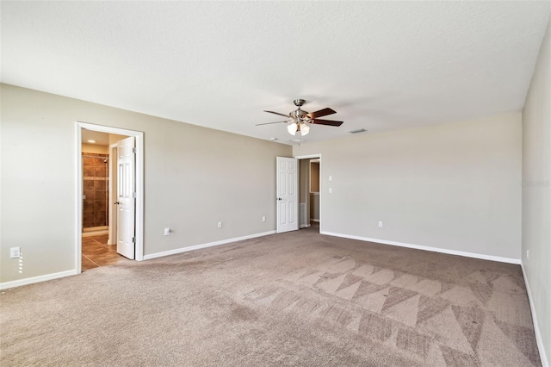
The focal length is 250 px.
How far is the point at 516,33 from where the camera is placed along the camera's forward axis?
1960 millimetres

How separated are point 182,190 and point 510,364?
15.7 ft

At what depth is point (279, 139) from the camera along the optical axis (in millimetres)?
6492

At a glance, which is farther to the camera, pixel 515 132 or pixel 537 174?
pixel 515 132

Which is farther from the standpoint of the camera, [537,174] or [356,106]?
[356,106]

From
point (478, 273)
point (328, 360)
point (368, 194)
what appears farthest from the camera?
point (368, 194)

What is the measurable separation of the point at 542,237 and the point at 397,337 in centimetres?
145

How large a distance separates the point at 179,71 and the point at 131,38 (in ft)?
2.08

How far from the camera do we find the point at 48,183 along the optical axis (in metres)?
3.36

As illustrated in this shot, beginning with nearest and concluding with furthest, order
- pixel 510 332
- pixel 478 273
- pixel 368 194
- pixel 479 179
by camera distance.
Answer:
pixel 510 332
pixel 478 273
pixel 479 179
pixel 368 194

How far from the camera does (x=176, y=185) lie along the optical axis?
15.5ft

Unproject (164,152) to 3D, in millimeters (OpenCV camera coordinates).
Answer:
(-2044, -581, 4582)

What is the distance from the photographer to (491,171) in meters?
4.31

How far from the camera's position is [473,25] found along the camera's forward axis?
188 centimetres

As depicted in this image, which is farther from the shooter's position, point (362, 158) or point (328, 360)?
point (362, 158)

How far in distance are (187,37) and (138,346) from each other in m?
2.56

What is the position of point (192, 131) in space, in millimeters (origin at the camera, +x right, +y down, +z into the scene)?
(-1665, -1044, 4969)

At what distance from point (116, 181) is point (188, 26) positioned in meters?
4.33

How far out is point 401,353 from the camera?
1.92m

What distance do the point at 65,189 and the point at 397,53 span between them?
4440 millimetres

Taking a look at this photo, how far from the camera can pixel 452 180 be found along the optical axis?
15.4 feet

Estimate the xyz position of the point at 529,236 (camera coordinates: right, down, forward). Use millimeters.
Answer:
(3142, 656, 3072)

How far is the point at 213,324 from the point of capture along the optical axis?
2320 mm
